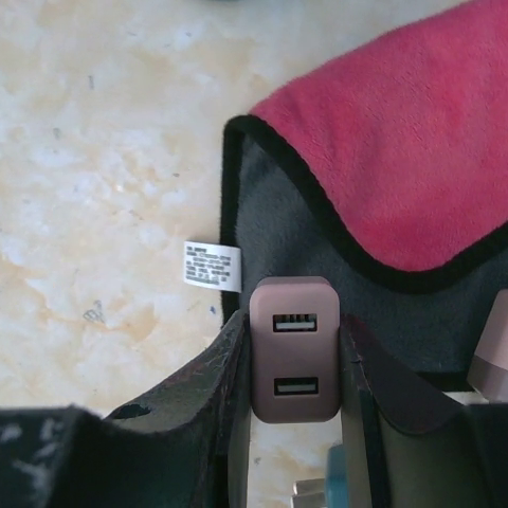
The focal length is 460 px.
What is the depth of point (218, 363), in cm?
9.7
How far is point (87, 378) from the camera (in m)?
0.23
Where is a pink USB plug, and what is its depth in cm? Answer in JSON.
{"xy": [294, 302], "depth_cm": 12.6}
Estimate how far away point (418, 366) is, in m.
0.21
